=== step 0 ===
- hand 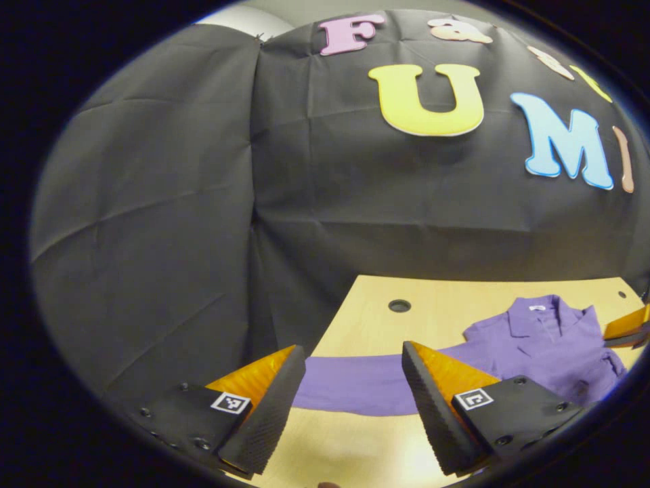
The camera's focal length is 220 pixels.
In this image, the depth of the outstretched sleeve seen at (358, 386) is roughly 11.7 inches.
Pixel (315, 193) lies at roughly 28.4 inches from the camera.
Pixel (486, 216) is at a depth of 19.2 inches.
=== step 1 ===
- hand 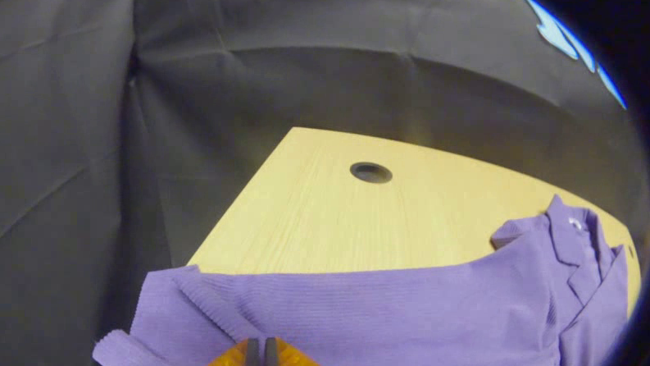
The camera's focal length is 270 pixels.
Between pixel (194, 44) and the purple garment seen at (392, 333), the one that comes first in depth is the purple garment seen at (392, 333).
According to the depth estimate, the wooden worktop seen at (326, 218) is 10.9 inches from the camera.
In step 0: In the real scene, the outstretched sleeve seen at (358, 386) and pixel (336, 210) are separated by 22.3 inches, point to point.
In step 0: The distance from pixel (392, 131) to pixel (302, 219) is 17.8 inches.
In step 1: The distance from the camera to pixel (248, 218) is 10.3 inches.
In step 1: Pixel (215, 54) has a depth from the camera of 18.4 inches.
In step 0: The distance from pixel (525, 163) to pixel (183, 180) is 42.1 inches.
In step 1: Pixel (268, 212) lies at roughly 10.8 inches from the camera.
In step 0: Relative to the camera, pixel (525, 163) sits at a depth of 15.2 inches.
